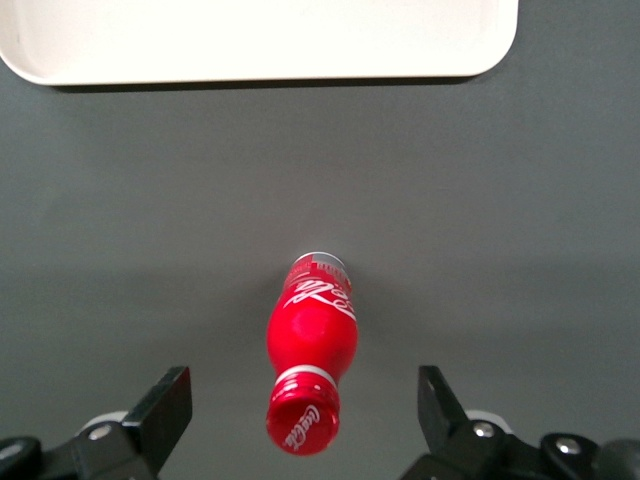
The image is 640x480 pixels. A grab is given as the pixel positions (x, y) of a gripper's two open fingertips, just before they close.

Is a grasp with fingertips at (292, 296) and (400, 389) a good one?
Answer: No

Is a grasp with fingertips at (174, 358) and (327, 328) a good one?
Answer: No

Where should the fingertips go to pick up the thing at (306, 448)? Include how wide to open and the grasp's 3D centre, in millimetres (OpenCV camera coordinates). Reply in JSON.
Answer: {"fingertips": [[251, 360], [363, 364]], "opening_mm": 51, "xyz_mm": [-8, 56, 175]}

